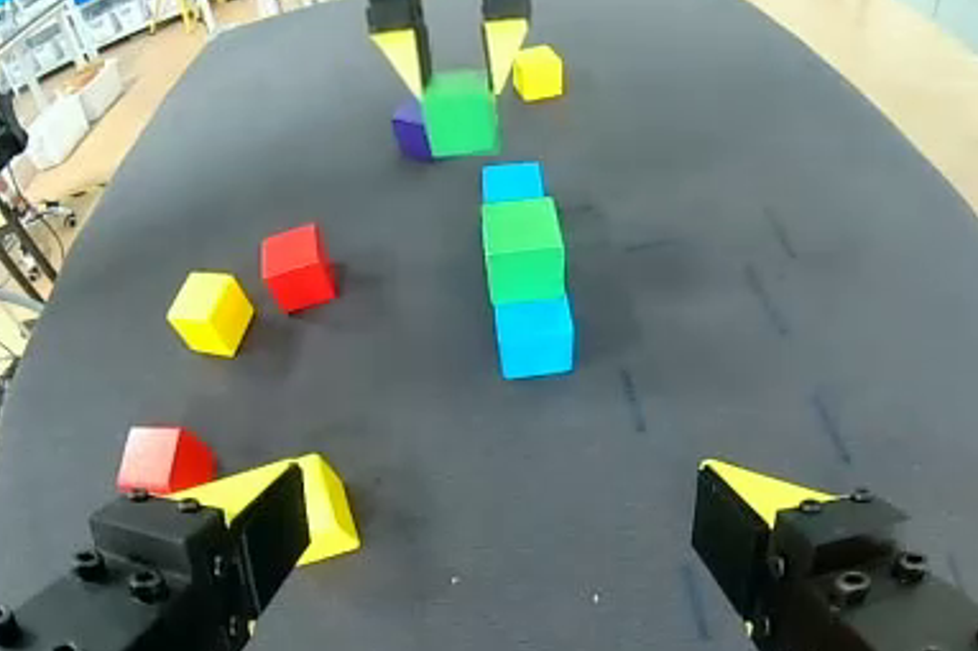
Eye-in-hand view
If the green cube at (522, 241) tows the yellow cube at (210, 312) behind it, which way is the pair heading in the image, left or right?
Right
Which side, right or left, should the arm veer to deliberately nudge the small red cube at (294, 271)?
Left
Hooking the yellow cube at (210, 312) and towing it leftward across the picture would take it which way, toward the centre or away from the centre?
Away from the centre
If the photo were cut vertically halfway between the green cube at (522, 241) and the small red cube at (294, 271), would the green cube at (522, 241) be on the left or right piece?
Right
